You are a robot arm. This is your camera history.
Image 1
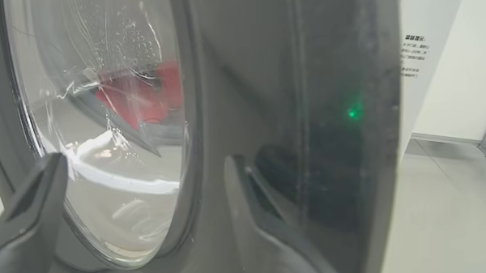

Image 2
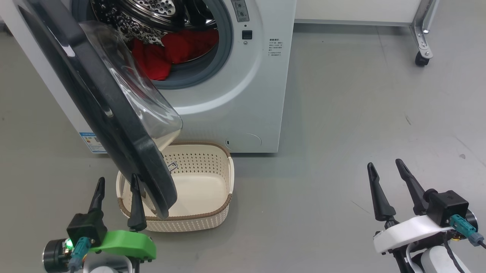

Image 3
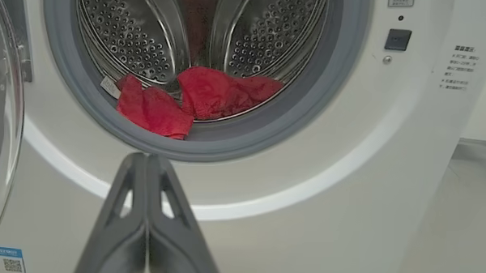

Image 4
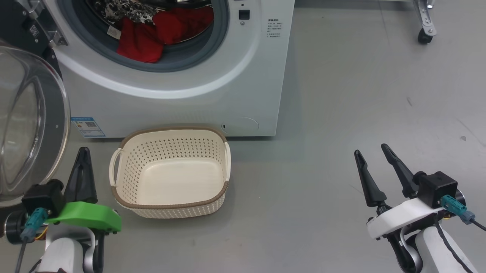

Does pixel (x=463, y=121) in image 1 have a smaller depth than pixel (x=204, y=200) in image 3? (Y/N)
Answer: N
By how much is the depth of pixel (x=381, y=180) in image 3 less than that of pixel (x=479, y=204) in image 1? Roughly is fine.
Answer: 22 inches
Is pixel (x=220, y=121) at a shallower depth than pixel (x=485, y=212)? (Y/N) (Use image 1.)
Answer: Y
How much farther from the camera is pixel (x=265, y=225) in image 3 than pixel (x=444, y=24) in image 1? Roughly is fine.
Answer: 3 inches
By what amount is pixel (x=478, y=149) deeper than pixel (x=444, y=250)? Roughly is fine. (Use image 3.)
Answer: 15 inches
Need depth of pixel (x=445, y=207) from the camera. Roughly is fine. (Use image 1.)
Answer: 40 inches
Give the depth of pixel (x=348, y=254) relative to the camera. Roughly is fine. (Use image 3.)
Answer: 22 inches
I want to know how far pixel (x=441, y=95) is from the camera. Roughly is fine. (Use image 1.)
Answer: 45 inches
